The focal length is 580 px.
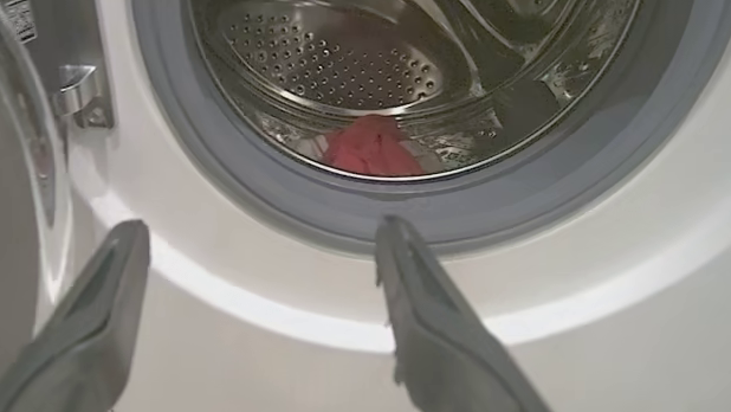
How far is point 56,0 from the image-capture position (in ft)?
0.948

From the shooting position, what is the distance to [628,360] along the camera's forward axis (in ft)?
1.555

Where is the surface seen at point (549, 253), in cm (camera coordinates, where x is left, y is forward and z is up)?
(-12.6, 43.6, -3.3)

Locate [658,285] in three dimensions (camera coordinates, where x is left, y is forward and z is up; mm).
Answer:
(-196, 431, -53)

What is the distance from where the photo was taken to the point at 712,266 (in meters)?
0.418

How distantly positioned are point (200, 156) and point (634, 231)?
29.6 centimetres

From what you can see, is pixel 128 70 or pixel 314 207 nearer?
pixel 128 70

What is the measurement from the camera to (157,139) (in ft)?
1.203

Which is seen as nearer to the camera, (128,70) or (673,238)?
(128,70)

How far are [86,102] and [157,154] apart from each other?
6.0 cm

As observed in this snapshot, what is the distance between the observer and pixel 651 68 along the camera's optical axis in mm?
365

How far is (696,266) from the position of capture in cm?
41.9

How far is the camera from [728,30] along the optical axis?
0.339 metres

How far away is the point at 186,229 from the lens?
0.411 meters

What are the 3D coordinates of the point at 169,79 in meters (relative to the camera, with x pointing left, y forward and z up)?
(0.119, 0.341, 0.077)

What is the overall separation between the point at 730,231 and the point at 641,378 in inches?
5.65

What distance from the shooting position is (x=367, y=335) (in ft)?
1.536

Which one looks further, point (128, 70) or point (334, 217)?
point (334, 217)

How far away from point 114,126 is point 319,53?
0.412 meters

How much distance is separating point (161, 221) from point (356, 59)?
409mm

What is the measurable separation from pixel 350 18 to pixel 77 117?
1.444 feet
